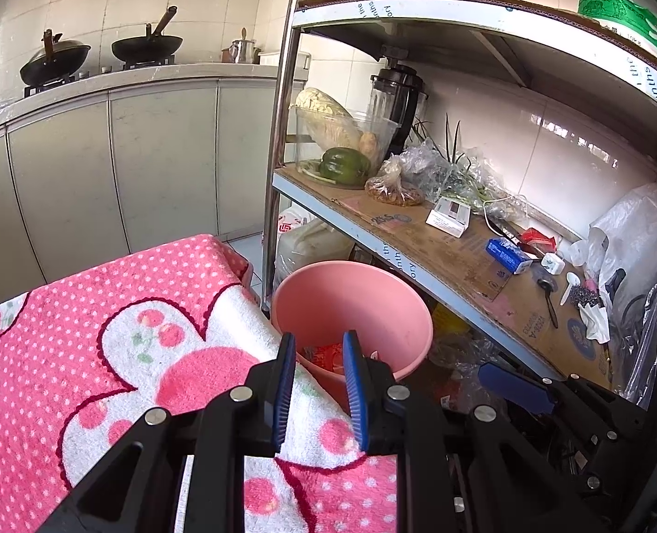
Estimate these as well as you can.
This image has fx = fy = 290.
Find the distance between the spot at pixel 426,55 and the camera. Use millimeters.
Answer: 615 mm
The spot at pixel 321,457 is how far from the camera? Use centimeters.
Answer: 18.5 cm
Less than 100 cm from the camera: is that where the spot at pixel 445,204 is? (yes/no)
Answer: yes
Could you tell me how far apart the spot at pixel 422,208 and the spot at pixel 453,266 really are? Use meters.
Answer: 0.193 m
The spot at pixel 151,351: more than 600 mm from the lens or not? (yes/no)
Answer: no
